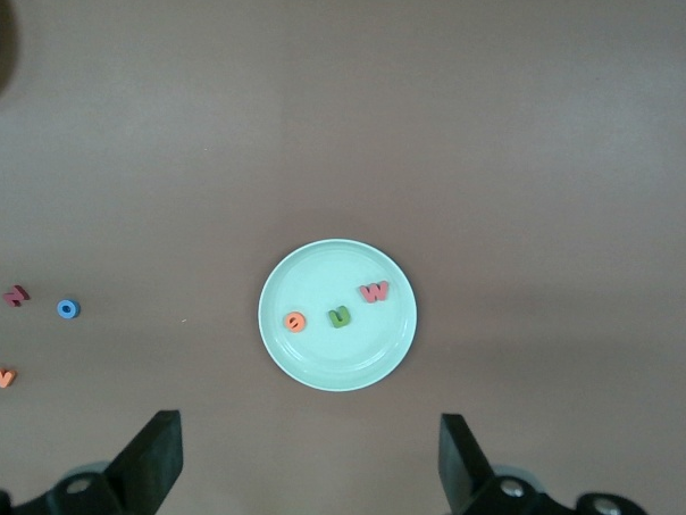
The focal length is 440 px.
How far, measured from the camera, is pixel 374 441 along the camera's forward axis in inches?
23.69

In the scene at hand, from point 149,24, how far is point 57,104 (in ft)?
0.49

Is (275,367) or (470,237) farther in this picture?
(275,367)

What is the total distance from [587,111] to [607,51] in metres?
0.07

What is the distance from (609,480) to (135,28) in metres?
0.85

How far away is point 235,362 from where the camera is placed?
588mm

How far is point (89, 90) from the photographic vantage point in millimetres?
534

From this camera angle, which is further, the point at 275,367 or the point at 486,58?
the point at 275,367

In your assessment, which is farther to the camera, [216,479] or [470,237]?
[216,479]

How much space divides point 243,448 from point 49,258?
363 mm

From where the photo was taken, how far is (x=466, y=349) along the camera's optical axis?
57.6 centimetres

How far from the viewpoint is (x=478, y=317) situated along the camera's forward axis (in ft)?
1.86

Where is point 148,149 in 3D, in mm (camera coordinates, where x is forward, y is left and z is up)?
(544, 241, 134)

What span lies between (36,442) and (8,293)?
219 mm

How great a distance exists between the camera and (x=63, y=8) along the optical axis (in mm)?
519

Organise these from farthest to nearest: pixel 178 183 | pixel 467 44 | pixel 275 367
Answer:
pixel 275 367 > pixel 178 183 > pixel 467 44

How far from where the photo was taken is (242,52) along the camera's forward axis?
52.2 cm

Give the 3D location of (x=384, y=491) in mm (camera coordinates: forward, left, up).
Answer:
(614, -59, -332)

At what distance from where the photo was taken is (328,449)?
60.6 centimetres

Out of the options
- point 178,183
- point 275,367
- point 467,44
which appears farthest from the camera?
point 275,367

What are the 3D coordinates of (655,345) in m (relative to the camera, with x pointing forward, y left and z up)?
(0.568, -0.410, -0.115)

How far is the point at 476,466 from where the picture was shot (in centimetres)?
11.4

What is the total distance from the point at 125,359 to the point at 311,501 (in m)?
0.33
